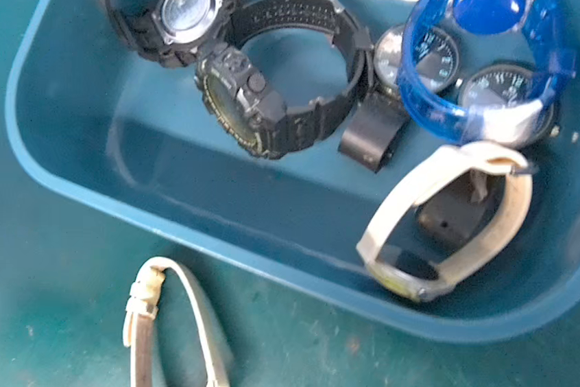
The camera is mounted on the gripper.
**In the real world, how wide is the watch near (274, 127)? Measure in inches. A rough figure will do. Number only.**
3

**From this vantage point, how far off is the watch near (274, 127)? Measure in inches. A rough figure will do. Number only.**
8

